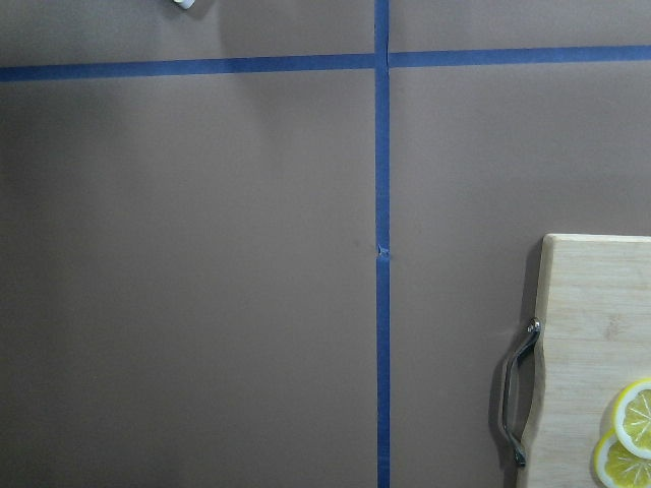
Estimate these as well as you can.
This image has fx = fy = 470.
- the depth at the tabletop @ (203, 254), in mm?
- 330 millimeters.
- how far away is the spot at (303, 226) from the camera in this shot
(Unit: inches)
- 12.8 inches.
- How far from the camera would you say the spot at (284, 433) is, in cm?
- 35.1 centimeters.
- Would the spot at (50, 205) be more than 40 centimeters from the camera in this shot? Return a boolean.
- False
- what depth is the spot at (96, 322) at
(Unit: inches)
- 13.5 inches.
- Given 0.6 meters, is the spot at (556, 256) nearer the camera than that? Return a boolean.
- True
